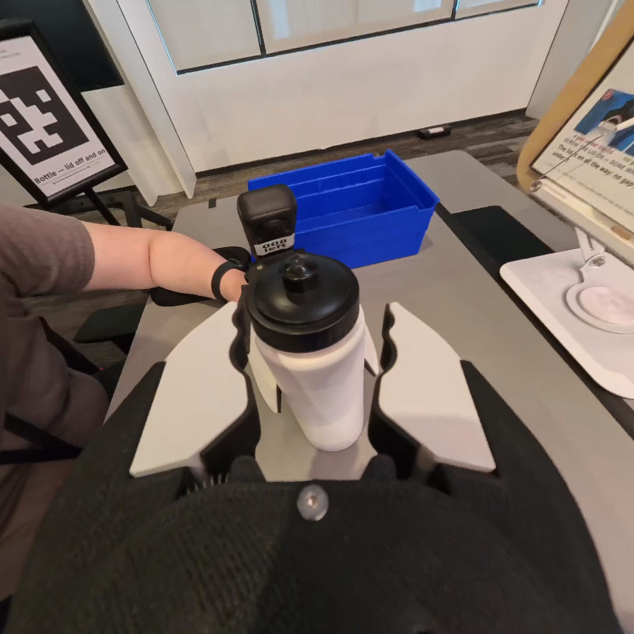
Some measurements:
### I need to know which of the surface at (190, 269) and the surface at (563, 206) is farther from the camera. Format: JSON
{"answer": "surface at (190, 269)"}

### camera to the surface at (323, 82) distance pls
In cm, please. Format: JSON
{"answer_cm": 227.2}

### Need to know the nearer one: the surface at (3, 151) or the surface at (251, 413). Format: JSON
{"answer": "surface at (251, 413)"}

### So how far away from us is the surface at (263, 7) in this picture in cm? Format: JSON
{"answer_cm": 194.9}

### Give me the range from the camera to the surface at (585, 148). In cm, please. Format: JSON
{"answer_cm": 27.6}

